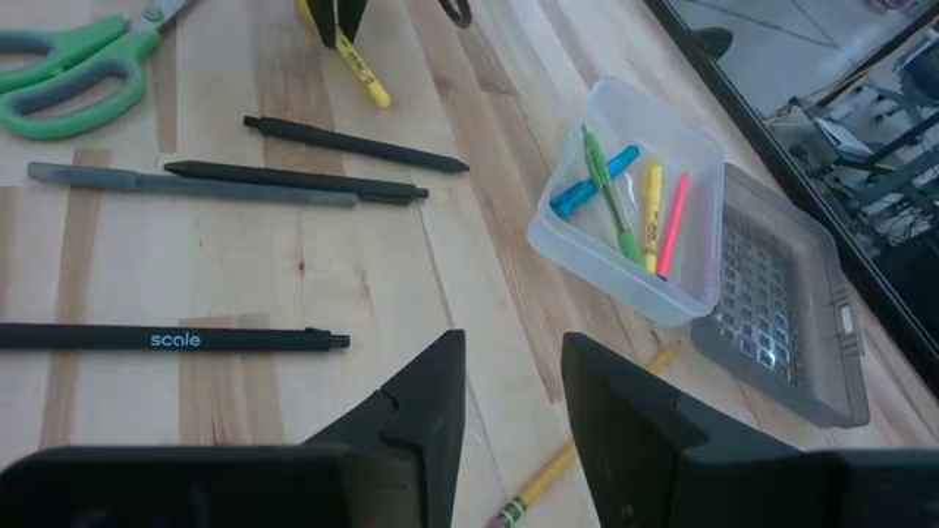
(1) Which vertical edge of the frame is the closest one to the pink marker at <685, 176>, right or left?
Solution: right
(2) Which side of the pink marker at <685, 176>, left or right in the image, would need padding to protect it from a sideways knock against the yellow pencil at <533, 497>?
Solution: left
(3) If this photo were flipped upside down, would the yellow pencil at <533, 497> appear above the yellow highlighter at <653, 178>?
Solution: yes
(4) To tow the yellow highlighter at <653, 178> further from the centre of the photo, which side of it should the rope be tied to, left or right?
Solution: right
